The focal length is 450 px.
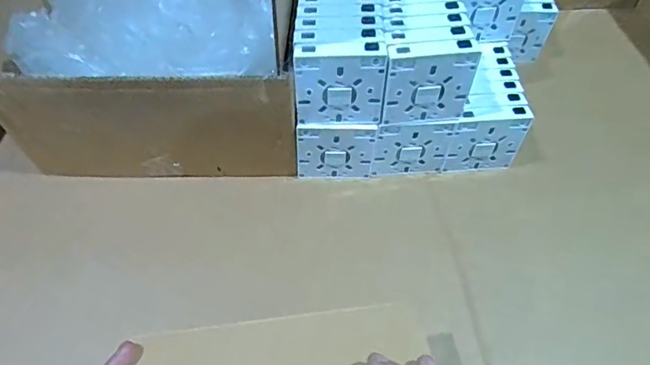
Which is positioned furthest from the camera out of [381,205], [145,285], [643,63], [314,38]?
[643,63]

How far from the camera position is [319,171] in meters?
0.530

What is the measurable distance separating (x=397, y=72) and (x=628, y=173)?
471 mm

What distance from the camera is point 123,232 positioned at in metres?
0.488

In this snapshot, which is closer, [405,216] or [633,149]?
[405,216]

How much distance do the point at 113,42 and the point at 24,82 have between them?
0.318ft

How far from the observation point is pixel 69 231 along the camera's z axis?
490mm

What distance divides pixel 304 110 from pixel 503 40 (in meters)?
0.285

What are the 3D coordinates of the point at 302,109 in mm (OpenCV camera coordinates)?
(-23, -74, 454)

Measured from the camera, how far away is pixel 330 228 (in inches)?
19.75

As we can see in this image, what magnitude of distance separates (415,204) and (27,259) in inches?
16.68

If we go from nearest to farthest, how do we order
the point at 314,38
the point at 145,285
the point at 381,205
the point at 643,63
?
the point at 314,38 < the point at 145,285 < the point at 381,205 < the point at 643,63

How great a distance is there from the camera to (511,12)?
1.751ft

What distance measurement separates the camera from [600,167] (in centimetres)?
70.7

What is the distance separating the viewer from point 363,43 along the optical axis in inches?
16.32

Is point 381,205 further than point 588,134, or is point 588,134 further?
point 588,134

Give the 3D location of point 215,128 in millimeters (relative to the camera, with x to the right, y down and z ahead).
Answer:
(-118, -58, 479)

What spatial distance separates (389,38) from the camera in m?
0.421

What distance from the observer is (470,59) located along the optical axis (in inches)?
16.41

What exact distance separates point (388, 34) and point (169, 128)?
0.248 metres

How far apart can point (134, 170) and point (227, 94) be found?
0.569 feet

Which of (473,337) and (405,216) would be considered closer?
(473,337)

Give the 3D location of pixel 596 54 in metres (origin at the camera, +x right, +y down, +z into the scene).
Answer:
(0.437, -0.206, 0.720)
